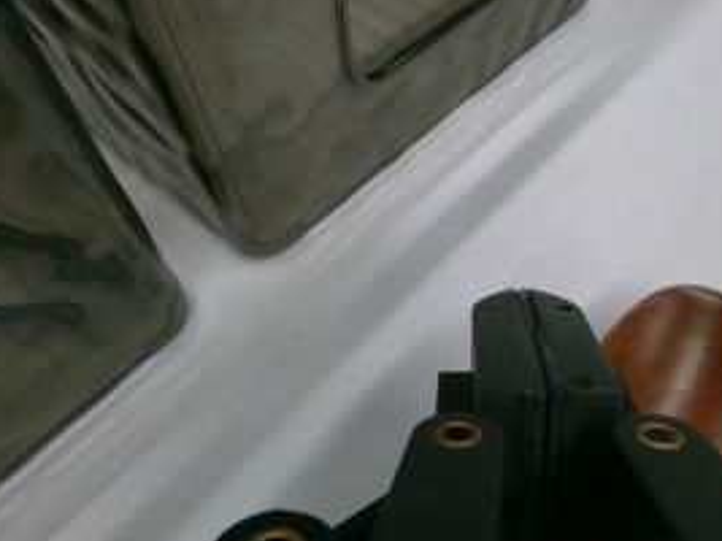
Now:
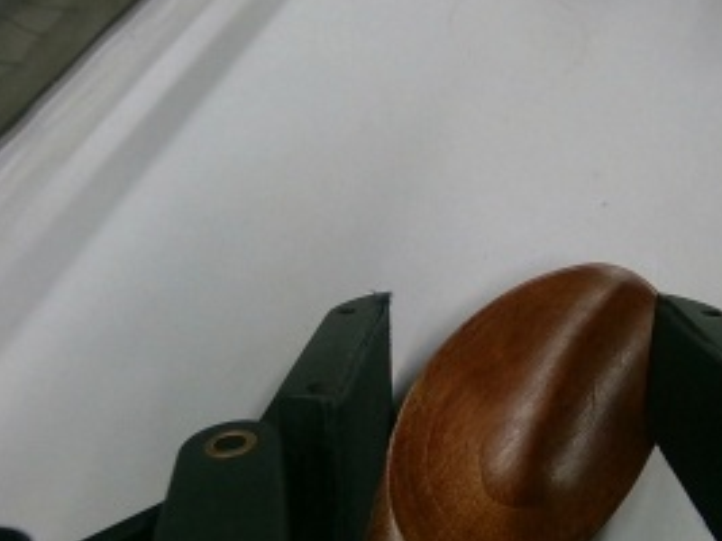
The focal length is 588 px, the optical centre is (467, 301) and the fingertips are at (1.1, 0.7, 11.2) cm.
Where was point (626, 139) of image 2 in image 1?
out of view
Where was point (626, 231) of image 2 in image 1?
out of view
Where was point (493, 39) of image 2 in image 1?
out of view
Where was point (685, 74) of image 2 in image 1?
out of view
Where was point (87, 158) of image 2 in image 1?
[439, 199]
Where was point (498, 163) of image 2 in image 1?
out of view
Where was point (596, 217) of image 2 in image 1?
out of view
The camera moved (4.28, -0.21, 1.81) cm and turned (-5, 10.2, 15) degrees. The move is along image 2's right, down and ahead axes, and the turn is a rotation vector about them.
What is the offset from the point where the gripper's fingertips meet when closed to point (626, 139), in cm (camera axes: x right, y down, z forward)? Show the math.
In image 1: out of view, so can't triangulate
Depth ≈ 15.1 cm
Right of the camera = (x − centre x) × depth ÷ focal length = (626 − 467) × 15.1 ÷ 588 = 4.1 cm
Down from the camera = (y − centre y) × depth ÷ focal length = (139 − 301) × 15.1 ÷ 588 = -4.2 cm
Offset = (right, down, depth) − fingertips = (4.1, -4.2, 15.1) − (1.1, 0.7, 11.2) = (3.0, -4.9, 3.9) cm
Between the fingers? no
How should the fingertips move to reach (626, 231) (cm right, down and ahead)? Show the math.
In image 1: out of view, so can't triangulate
Depth ≈ 13.9 cm
Right of the camera = (x − centre x) × depth ÷ focal length = (626 − 467) × 13.9 ÷ 588 = 3.8 cm
Down from the camera = (y − centre y) × depth ÷ focal length = (231 − 301) × 13.9 ÷ 588 = -1.7 cm
Offset = (right, down, depth) − fingertips = (3.8, -1.7, 13.9) − (1.1, 0.7, 11.2) = (2.7, -2.4, 2.7) cm
Between the fingers? no
